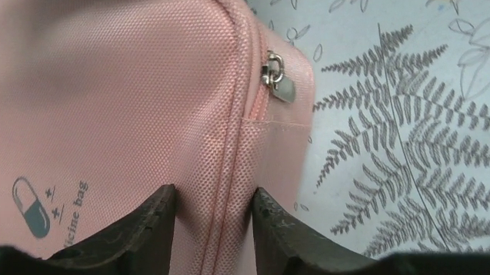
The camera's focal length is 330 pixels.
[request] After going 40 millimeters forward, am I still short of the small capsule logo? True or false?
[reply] False.
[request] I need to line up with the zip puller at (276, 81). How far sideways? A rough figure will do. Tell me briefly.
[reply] Looks like 25 millimeters right.
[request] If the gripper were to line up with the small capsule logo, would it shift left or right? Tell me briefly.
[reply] Left, I think.
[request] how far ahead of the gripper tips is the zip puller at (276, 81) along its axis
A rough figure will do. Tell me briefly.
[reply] 23 millimeters or so.
